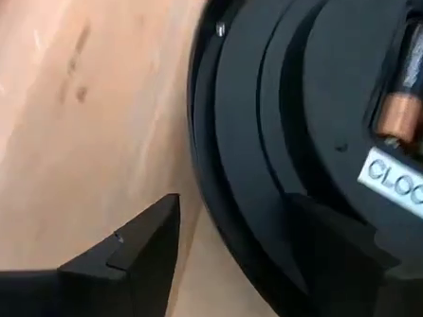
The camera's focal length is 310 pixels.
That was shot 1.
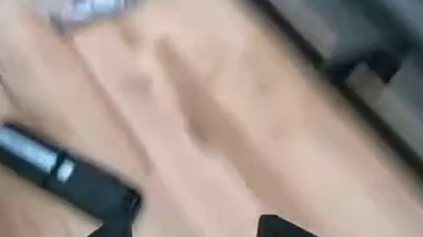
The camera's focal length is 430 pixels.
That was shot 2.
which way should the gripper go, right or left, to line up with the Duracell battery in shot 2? Left.
